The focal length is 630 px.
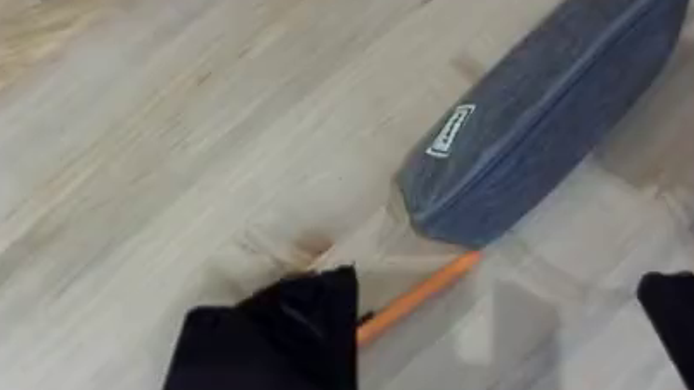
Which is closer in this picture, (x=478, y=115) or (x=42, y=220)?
(x=478, y=115)

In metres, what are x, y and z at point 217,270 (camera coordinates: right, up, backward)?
(-0.085, -0.050, -0.411)

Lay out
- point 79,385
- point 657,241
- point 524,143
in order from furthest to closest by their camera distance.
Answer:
point 657,241
point 79,385
point 524,143

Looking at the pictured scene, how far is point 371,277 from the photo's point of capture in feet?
1.354

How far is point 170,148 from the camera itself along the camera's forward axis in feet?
1.407

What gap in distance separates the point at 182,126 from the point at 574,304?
29.1 cm

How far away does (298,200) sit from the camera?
423 millimetres

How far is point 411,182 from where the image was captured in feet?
1.321

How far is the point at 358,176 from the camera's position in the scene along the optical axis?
428 mm

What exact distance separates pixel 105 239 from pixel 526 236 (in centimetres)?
28.1

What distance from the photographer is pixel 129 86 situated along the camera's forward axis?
17.22 inches

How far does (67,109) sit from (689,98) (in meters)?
0.434

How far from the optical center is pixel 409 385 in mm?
399

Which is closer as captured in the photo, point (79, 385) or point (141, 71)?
point (79, 385)

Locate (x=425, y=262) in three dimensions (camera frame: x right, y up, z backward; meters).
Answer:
(0.053, -0.045, -0.417)

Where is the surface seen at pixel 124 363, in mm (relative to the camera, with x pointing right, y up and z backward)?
(-142, -108, -397)

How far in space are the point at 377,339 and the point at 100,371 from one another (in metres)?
0.178

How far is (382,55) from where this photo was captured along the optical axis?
0.448 m

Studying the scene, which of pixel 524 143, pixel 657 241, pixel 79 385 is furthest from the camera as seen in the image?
pixel 657 241

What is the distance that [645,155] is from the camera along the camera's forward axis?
438mm

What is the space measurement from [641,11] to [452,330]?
0.221 metres

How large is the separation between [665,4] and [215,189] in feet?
0.981
